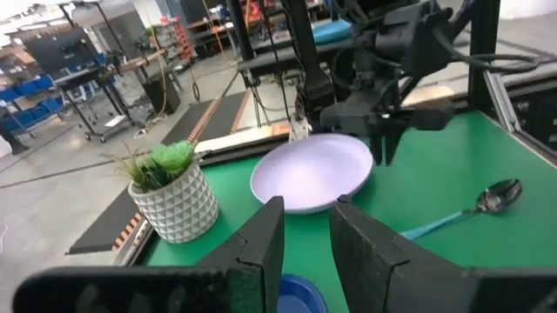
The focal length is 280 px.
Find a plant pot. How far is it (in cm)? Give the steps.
Position in the image: (178, 208)
Edges: (147, 218), (209, 186)
Span in pixels = √((209 - 147)² + (218 - 186)²) = 70 px
Actual span ≈ 12.3 cm
Distance = focal length × actual span / span in pixels = 280 × 12.3 / 70 = 49.2 cm
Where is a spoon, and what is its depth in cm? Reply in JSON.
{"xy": [499, 196], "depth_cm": 39.3}
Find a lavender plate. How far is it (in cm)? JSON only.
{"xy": [316, 169], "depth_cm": 61.7}
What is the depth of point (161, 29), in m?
5.08
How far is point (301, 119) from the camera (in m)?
0.81
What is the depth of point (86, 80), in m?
3.87
